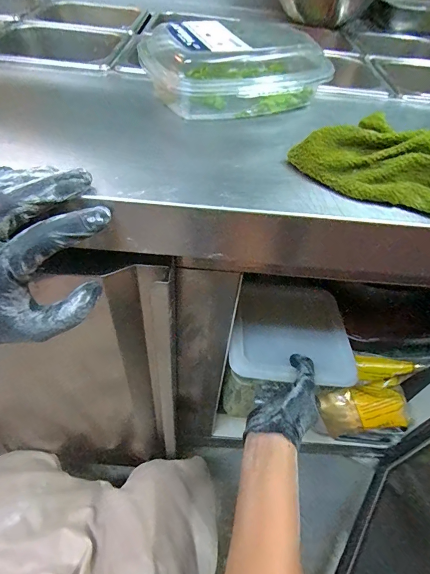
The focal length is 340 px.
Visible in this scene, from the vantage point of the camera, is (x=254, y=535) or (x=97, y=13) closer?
(x=254, y=535)

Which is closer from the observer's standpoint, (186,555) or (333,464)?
(186,555)

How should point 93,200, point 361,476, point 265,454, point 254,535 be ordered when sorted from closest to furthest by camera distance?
1. point 93,200
2. point 254,535
3. point 265,454
4. point 361,476

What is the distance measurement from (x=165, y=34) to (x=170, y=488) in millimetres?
632

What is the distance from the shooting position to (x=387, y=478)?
2.279 feet

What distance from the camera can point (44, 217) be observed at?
0.23 meters

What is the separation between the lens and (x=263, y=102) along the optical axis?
0.38 m

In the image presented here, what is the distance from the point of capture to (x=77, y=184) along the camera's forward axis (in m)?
0.24

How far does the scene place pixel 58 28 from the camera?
1.678 feet

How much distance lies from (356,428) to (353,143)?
557 mm

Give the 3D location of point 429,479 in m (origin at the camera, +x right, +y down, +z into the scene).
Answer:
(0.365, 0.327, 0.586)

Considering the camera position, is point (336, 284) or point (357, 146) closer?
point (357, 146)

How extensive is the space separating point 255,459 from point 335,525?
1.868ft

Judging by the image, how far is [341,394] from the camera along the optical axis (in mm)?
646

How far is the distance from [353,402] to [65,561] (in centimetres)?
52.7

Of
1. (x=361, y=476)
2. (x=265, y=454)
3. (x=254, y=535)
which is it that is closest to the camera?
(x=254, y=535)

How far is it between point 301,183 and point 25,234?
8.37 inches

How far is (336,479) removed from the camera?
864 mm

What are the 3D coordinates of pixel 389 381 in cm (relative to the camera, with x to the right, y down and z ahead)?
(30.5, 16.5, 60.2)

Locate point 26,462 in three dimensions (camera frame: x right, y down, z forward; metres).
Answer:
(-0.337, 0.314, 0.615)

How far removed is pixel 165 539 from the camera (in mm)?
497

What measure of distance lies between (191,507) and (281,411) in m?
0.29

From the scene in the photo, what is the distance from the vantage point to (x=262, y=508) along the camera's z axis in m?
0.36
